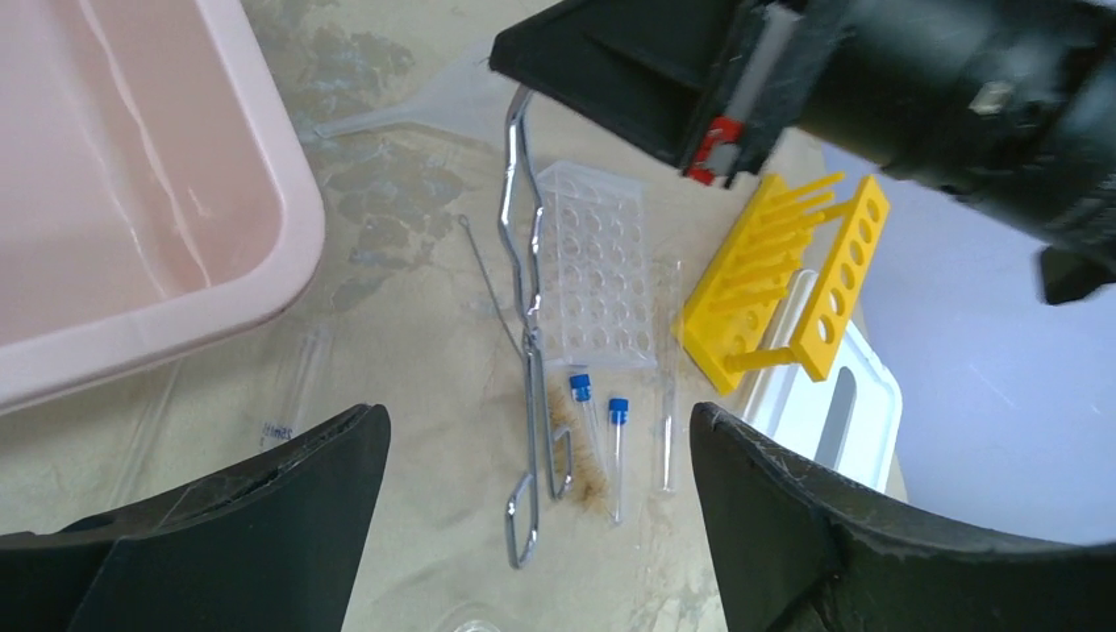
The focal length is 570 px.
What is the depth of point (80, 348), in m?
0.120
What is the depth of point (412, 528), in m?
0.300
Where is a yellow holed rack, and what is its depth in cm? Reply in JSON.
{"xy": [737, 295], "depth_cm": 47.8}
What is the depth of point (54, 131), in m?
0.237
